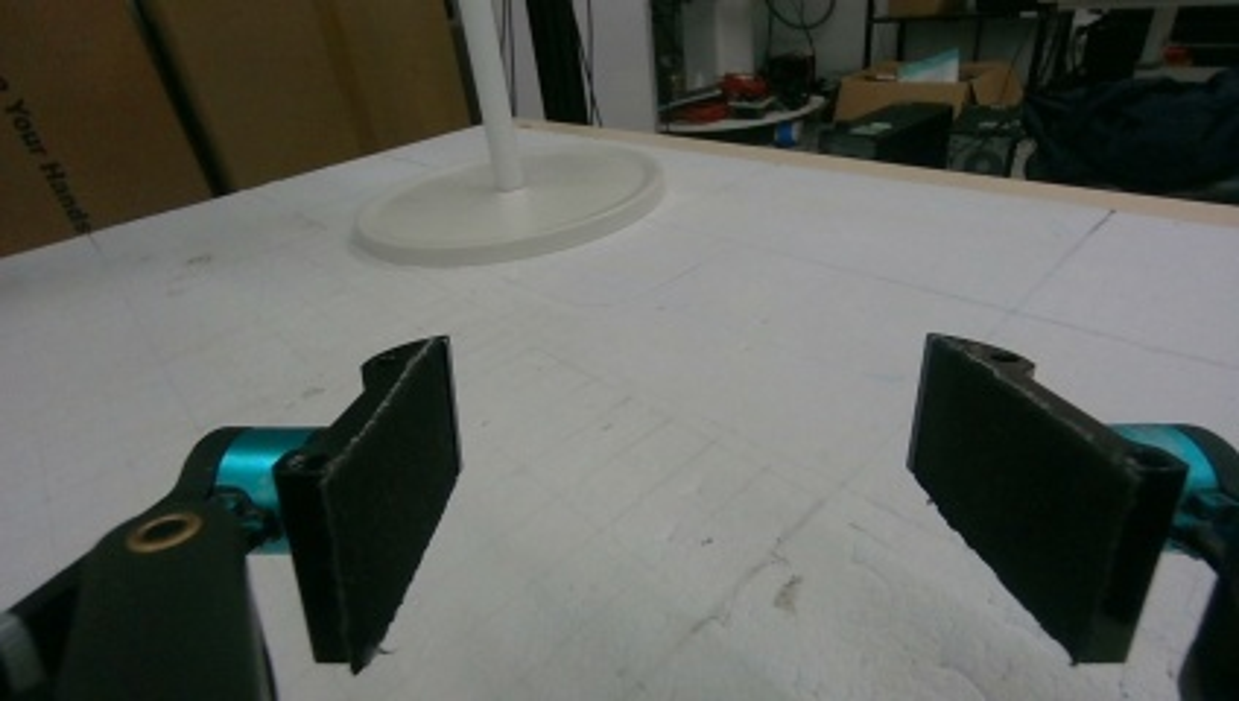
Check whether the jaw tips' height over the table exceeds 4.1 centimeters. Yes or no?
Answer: Yes
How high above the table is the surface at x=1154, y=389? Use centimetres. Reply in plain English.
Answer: Relative to the table, the height of the surface at x=1154, y=389 is 0.0 centimeters.
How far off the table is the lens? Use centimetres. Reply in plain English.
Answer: The lens's height over the table is 13.0 centimeters.
